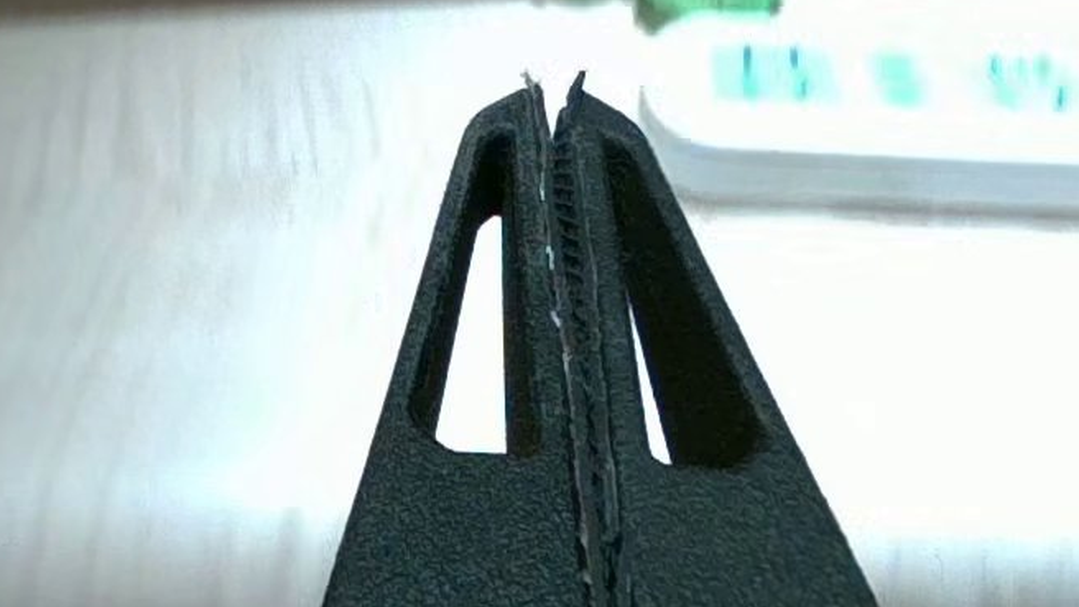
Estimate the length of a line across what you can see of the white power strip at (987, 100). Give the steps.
True size ~ 4.7 cm
Edge pixels: (982, 210), (991, 41)
Apparent size = sqrt((991 - 982)**2 + (210 - 41)**2) = 169 px
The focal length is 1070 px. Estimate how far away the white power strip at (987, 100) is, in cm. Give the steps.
Distance = focal length * true size / apparent size = 1070 * 4.7 / 169 = 29.8 cm
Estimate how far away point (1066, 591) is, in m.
0.229
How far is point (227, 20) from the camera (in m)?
0.358
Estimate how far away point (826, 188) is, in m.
0.282
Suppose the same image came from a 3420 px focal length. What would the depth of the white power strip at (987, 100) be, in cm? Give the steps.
Distance = focal length * true size / apparent size = 3420 * 4.7 / 169 = 95.1 cm
